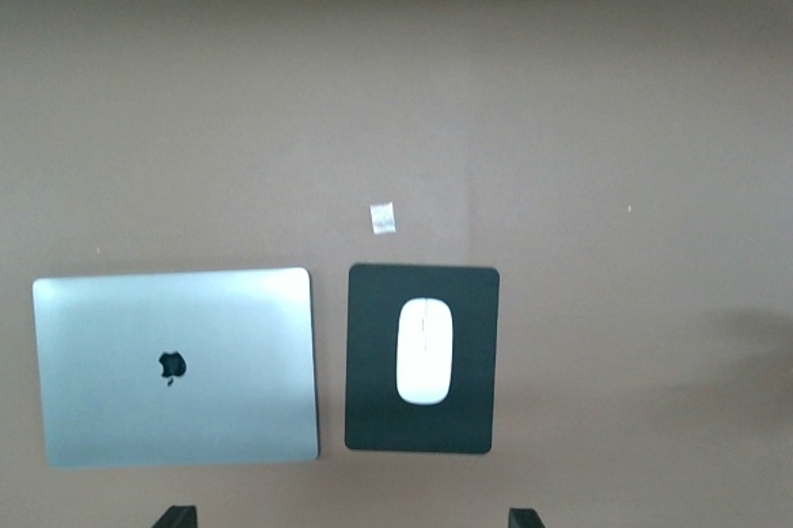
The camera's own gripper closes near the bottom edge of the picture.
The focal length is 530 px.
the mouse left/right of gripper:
Right.
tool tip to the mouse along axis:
16.0 inches.
